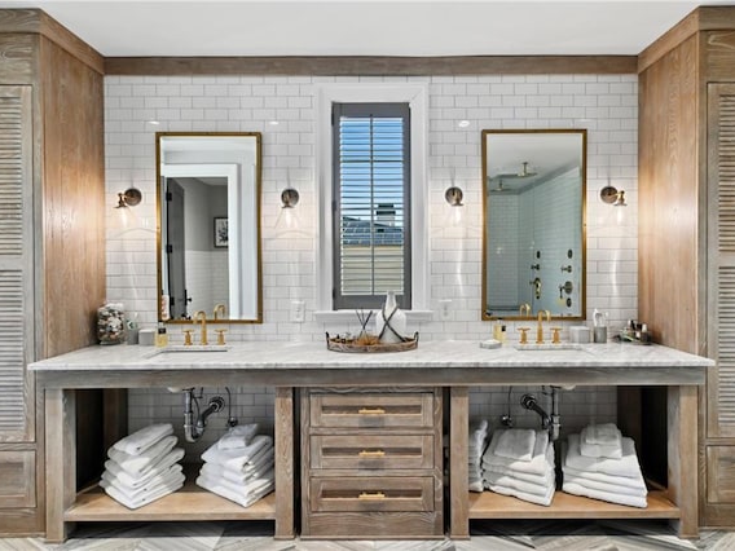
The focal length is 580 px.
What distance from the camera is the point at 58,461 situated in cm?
301

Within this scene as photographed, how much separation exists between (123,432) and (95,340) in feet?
2.07

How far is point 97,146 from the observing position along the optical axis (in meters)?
3.62

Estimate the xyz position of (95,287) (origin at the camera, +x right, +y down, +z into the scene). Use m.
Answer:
(-1.67, 0.08, 3.58)

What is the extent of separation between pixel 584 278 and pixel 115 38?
3178mm

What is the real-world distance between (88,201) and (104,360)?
106cm

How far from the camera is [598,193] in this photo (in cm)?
366

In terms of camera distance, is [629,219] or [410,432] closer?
[410,432]

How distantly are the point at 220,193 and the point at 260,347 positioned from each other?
1.02 metres

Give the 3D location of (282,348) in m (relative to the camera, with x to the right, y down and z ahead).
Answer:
(-0.51, 0.44, 3.46)

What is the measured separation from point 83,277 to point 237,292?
0.90 metres

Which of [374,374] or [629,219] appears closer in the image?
[374,374]

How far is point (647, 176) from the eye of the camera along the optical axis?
352 cm

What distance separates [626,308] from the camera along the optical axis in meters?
3.65

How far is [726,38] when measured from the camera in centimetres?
296

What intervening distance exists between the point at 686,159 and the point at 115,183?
3.39m

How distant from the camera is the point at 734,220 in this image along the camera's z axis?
2.98 metres

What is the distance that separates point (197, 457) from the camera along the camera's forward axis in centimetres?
377

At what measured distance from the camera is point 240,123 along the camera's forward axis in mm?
3703

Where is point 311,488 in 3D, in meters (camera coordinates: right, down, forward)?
(-0.29, 1.11, 3.02)
